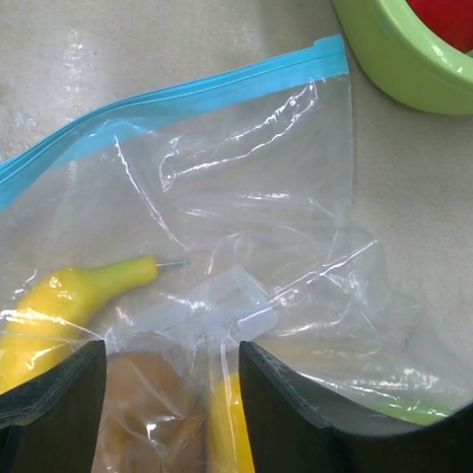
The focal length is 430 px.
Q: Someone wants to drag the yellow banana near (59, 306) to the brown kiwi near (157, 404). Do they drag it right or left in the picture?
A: Right
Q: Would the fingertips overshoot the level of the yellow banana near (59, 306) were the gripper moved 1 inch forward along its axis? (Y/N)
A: N
